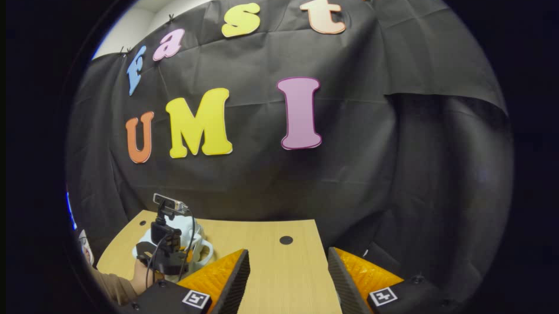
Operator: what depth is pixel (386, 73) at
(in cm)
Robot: 72.5
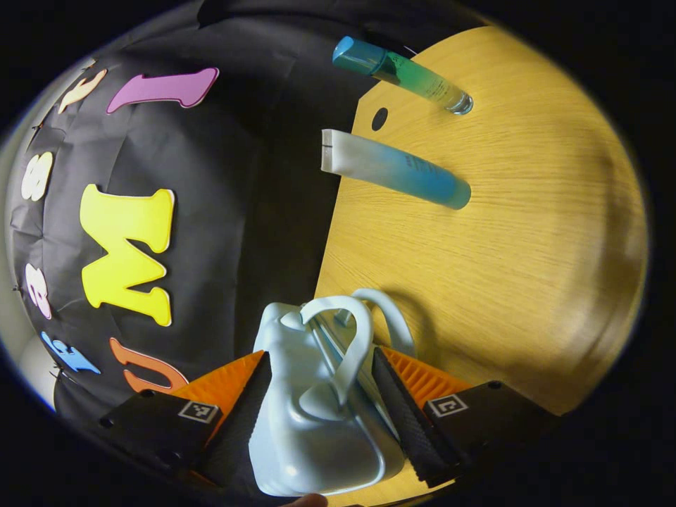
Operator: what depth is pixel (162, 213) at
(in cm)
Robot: 34.7
